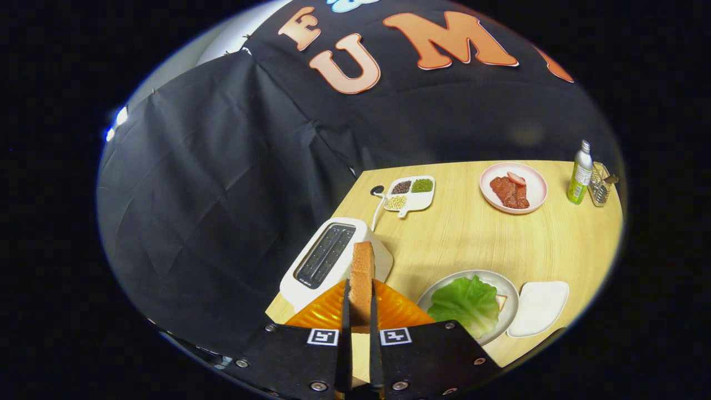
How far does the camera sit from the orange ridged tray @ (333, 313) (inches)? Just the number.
3.5
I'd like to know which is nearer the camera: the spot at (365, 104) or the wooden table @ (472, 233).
wooden table @ (472, 233)
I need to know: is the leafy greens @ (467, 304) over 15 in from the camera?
no
